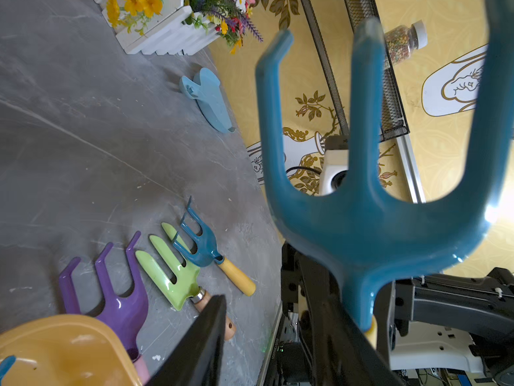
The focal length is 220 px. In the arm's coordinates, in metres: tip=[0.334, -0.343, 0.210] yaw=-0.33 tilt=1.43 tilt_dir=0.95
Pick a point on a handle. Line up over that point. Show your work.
Handle: at (235, 274)
Where the gripper would land: (51, 346)
Error right in the image ~ 0.224 m
Error up in the image ~ 0.138 m
Image right, in the arm's axes = (cos(yaw), sin(yaw)) = (cos(-0.33), sin(-0.33)) = (0.946, -0.324)
Image up, in the arm's axes = (-sin(yaw), cos(yaw)) = (0.324, 0.946)
Move = error right * image right + error up * image up = 0.224 * (0.946, -0.324) + 0.138 * (0.324, 0.946) = (0.257, 0.058) m
Target = tip + move = (0.334, -0.343) + (0.257, 0.058) = (0.591, -0.285) m
Distance to move = sqrt(0.257**2 + 0.058**2) = 0.263 m
Lined up before the move (within 0.02 m)? 0.263 >= 0.02, so no
